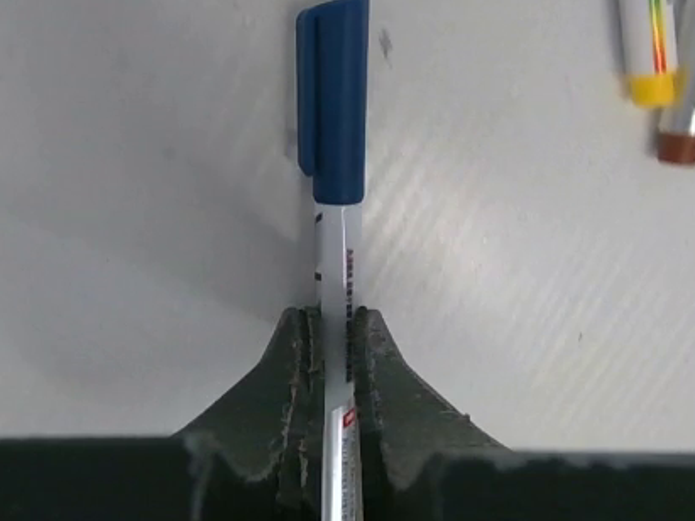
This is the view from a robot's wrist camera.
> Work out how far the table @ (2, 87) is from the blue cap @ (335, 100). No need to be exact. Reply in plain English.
The distance separating the table and the blue cap is roughly 6 centimetres.
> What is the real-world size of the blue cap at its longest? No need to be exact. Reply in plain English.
The real-world length of the blue cap comes to approximately 4 centimetres.
